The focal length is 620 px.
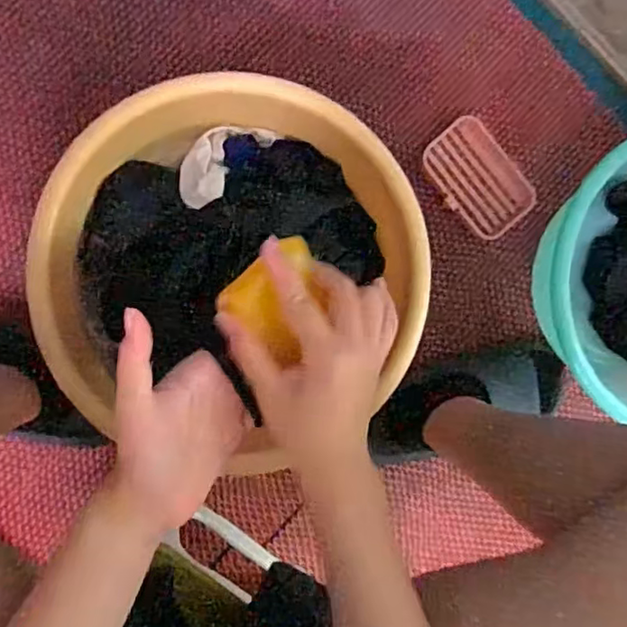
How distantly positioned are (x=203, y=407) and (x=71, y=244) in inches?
11.51

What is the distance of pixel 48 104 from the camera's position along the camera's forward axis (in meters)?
0.754

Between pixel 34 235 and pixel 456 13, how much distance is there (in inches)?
22.40

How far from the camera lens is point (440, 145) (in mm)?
716

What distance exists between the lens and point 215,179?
2.011 feet

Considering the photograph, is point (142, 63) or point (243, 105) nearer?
point (243, 105)

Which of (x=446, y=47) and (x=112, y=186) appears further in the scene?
(x=446, y=47)

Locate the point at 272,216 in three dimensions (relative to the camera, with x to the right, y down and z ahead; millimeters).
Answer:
(-45, -102, 637)

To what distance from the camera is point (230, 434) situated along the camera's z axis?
39.0cm

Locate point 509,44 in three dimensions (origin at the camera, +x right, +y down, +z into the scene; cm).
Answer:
(23.2, -32.7, 75.9)

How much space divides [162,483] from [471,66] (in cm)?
66.5

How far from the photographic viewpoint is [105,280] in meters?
0.603

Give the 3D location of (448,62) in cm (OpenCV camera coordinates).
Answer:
(16.9, -32.4, 80.0)

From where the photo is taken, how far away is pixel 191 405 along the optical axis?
362 millimetres

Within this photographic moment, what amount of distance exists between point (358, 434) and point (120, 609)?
0.166 metres

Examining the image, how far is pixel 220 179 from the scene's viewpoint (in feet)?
2.012

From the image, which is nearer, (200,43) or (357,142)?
(357,142)

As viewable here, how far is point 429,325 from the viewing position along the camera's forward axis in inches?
29.94

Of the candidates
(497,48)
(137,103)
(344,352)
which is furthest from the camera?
(497,48)

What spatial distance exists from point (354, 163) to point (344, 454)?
343 mm

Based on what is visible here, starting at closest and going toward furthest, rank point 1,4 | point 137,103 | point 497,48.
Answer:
1. point 137,103
2. point 1,4
3. point 497,48

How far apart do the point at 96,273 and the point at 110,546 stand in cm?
33.1

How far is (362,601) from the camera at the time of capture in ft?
1.177
